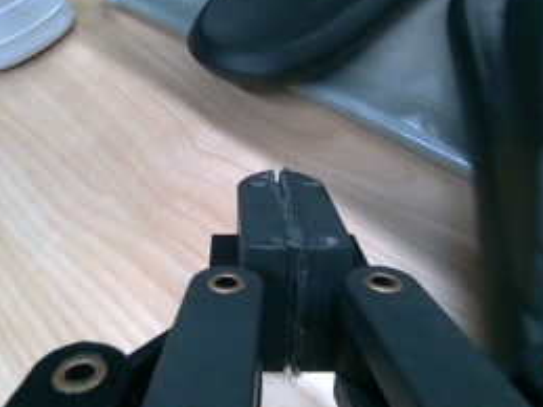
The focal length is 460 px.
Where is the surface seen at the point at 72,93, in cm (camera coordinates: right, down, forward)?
(-12.3, -6.8, 26.9)

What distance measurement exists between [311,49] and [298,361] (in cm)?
15.3

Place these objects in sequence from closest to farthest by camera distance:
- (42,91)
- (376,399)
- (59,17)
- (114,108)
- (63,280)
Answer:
(376,399), (63,280), (114,108), (42,91), (59,17)

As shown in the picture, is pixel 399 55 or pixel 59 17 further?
pixel 59 17

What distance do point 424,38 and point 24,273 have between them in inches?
8.95

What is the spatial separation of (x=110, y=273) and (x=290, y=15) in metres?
0.144

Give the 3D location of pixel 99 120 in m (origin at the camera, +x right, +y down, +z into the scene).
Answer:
(-0.097, -0.047, 0.250)

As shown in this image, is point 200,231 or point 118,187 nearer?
point 200,231

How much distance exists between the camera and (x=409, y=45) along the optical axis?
0.779ft

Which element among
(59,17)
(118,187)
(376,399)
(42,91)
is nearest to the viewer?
(376,399)

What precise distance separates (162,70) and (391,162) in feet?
0.486

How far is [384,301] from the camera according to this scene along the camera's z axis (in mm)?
70

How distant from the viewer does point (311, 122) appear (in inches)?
8.76

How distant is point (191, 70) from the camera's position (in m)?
0.263

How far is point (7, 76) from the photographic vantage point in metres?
0.292

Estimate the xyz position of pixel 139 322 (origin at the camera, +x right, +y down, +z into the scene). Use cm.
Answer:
(-5.2, 4.6, 17.6)

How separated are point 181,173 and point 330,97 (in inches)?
3.19

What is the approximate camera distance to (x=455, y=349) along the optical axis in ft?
0.199

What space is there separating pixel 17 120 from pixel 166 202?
128 mm

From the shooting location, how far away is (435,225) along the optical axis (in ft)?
0.594

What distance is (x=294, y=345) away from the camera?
82 millimetres

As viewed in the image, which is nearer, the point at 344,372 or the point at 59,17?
the point at 344,372

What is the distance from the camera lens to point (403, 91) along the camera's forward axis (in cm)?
21.8
